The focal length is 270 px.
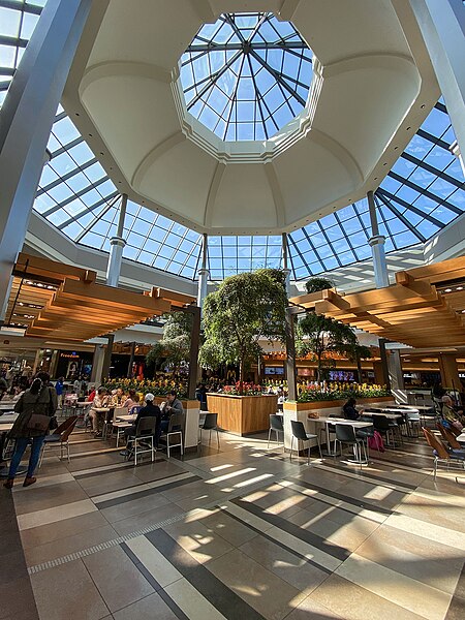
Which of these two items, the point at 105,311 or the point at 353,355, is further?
the point at 353,355

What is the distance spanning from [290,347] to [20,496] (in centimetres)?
556

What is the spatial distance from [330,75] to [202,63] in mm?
6489

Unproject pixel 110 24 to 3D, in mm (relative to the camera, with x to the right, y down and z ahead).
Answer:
(-3650, -8516, 8117)

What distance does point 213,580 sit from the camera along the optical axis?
2.23 m

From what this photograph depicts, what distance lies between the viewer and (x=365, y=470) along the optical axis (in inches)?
200

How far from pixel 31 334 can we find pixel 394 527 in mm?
11207

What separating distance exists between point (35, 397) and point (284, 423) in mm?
4935

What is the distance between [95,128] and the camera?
33.1 feet

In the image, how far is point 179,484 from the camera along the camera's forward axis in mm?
4168

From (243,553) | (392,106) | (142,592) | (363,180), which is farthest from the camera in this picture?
(363,180)

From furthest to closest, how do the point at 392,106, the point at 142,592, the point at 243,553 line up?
the point at 392,106 → the point at 243,553 → the point at 142,592

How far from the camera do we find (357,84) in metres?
10.1

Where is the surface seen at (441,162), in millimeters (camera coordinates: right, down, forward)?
(8296, -5838, 10797)

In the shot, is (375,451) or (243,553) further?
(375,451)

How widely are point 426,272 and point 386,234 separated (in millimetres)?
13352

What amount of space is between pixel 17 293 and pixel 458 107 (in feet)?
25.6

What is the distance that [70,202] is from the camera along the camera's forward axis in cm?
1371

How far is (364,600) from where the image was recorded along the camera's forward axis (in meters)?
2.06

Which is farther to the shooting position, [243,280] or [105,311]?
[243,280]

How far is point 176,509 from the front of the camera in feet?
11.1

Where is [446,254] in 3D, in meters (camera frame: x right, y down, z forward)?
(9.54, -2.46, 12.12)

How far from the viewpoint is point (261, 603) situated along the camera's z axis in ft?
6.58
